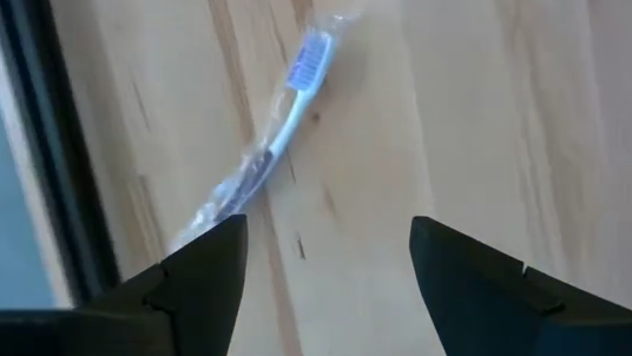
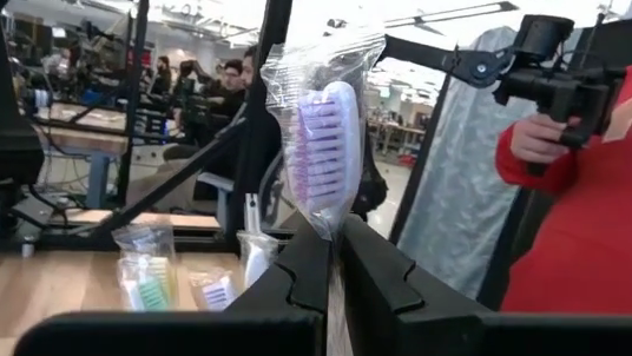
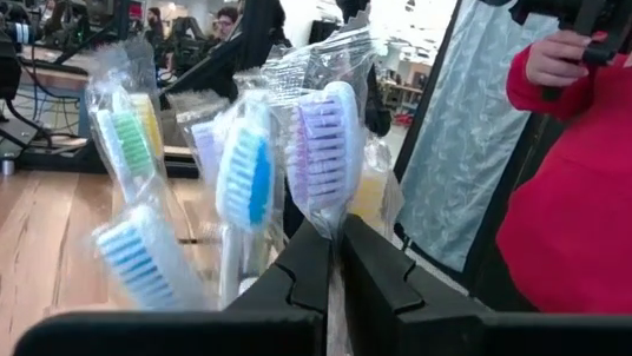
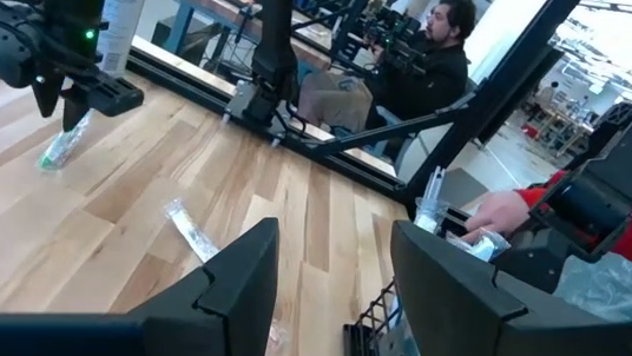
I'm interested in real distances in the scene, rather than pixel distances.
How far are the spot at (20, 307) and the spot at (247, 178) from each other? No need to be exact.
35 cm
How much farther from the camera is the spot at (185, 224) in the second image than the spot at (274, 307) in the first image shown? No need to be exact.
52 cm
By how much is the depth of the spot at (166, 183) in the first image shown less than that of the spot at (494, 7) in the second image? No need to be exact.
357 cm
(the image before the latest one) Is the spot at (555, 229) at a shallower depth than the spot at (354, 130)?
No
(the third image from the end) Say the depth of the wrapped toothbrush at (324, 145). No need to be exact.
9 cm
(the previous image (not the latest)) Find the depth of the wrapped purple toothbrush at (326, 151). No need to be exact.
9 cm
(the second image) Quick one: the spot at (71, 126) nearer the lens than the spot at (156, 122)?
Yes
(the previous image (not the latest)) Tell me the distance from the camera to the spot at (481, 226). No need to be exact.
216 cm
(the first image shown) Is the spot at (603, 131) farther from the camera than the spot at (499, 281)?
Yes
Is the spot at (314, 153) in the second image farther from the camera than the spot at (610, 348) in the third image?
Yes
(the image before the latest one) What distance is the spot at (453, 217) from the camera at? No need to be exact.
233 cm
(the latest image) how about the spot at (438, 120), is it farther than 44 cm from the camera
Yes
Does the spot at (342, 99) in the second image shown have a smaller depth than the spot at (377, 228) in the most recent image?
Yes
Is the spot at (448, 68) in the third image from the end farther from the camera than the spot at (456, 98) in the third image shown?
No
